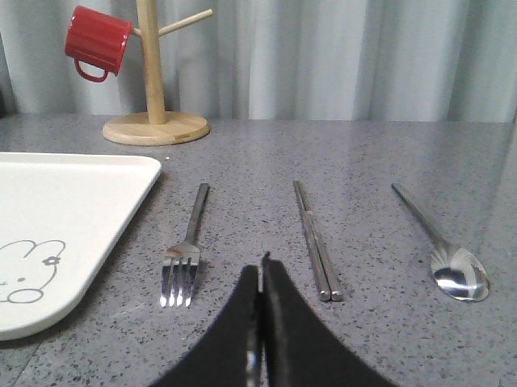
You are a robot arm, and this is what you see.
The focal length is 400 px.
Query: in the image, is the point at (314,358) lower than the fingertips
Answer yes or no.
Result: Yes
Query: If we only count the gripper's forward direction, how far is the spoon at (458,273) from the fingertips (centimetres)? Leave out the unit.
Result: 13.9
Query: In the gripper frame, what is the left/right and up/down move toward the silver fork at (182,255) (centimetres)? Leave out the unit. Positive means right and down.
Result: -5.4, 7.0
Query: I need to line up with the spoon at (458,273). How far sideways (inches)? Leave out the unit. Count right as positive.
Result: 5.3
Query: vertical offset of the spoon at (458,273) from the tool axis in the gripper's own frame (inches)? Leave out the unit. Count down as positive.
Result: 3.3
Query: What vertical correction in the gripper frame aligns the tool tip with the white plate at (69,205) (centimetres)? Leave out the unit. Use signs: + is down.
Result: 7.4
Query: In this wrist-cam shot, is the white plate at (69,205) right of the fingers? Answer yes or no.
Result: No
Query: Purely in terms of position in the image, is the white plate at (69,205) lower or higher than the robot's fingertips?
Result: Higher
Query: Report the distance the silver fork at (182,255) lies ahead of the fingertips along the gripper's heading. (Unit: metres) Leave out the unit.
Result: 0.138
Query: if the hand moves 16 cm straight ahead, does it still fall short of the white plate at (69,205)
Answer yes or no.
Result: Yes
